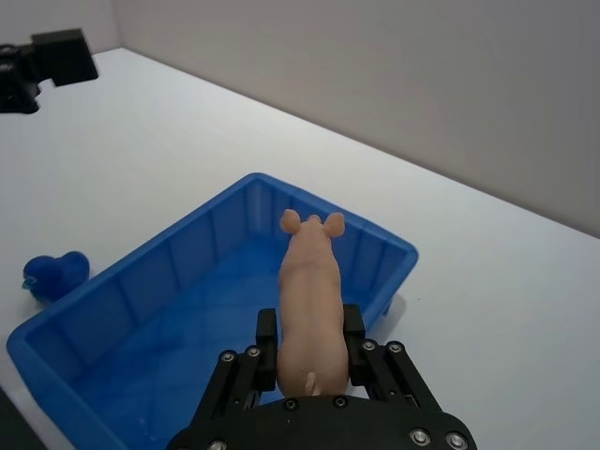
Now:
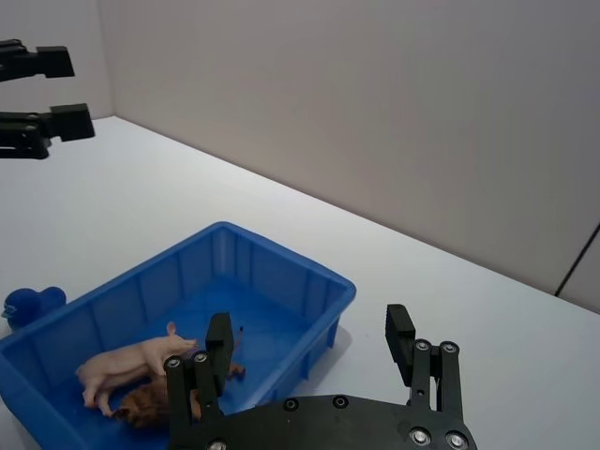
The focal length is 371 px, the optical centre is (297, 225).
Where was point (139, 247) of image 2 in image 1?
[163, 202]
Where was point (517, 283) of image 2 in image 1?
[590, 237]
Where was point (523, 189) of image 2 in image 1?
out of view
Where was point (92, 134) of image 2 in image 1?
[94, 74]
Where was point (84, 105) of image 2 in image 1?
[78, 32]
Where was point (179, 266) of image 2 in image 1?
[212, 226]
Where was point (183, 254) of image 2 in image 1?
[215, 213]
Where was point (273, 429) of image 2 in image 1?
on the gripper
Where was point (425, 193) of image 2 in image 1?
[485, 133]
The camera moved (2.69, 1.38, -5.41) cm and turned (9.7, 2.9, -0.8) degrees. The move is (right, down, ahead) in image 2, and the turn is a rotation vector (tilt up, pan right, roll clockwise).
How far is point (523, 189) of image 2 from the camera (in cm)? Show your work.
Same point in image 1: out of view, so can't triangulate
Depth ~ 45.7 cm
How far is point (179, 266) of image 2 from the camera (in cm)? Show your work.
Same point in image 1: (212, 226)
Lens distortion: small
With the camera's turn undone = (212, 226) rotated by (-9.7, -2.9, 0.8) degrees = (190, 289)
Parallax in y = 289 - 266 = 23 px
Pixels from centre = 289 - 225 = 64 px
Depth = (focal length * move down - pixels from centre * move ahead) / parallax = (371 * 1.38 - 64 * (-5.41)) / 23 = (511.98 - (-346.24)) / 23 = 858.22 / 23 = 37.3 cm
